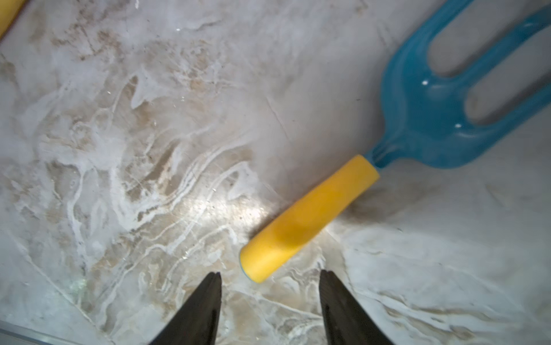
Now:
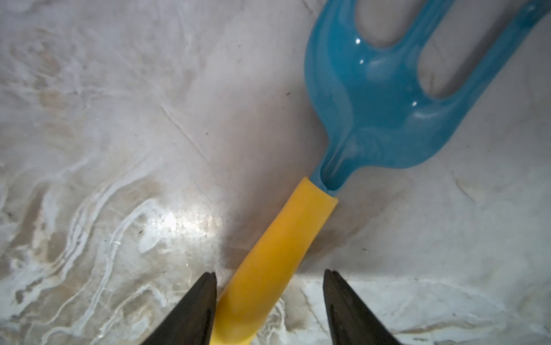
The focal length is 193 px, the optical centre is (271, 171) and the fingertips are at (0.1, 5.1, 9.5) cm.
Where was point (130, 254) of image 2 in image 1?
[220, 199]
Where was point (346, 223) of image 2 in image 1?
[387, 204]
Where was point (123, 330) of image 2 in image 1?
[201, 256]
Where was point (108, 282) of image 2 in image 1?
[200, 217]
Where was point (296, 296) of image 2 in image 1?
[336, 257]
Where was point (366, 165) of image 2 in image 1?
[409, 158]
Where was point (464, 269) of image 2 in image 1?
[485, 264]
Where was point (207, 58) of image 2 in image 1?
[304, 69]
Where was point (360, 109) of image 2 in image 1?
[414, 117]
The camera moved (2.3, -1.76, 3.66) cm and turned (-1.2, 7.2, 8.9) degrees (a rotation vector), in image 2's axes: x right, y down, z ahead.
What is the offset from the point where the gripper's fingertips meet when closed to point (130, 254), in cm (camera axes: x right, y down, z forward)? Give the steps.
In image 1: (220, 199)
Lens distortion: small
Without the rotation = (220, 199) rotated by (1.2, -7.2, -8.9) degrees = (198, 206)
Parallax in x = 198 - 130 = 68 px
Pixels from centre = 198 - 271 = -73 px
Depth = (focal length * move right - pixels from centre * move ahead) / parallax = (193 * 2.3 - (-73) * 3.66) / 68 = (443.9 - (-267.18)) / 68 = 711.08 / 68 = 10.5 cm
Right of the camera: about -7.7 cm
Down from the camera: about 4.2 cm
From the fingertips = (right, down, depth) - fingertips = (-7.7, 4.2, 10.5) - (0.1, 5.1, 9.5) = (-7.8, -0.9, 1.0) cm
If I closed now, would that point be between the fingertips? no
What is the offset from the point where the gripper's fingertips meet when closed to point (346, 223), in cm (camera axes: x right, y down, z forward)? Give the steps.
In image 1: (387, 204)
Lens distortion: small
Without the rotation = (387, 204) rotated by (1.2, -7.2, -8.9) degrees = (359, 183)
Parallax in y = 183 - 223 = -40 px
Pixels from centre = 183 - 171 = 12 px
Depth = (focal length * move down - pixels from centre * move ahead) / parallax = (193 * (-1.76) - 12 * 3.66) / (-40) = (-339.68 - 43.92) / (-40) = -383.6 / (-40) = 9.6 cm
Right of the camera: about 3.8 cm
Down from the camera: about 2.4 cm
From the fingertips = (right, down, depth) - fingertips = (3.8, 2.4, 9.6) - (0.1, 5.1, 9.5) = (3.7, -2.7, 0.1) cm
If I closed now, would that point be between the fingertips? no
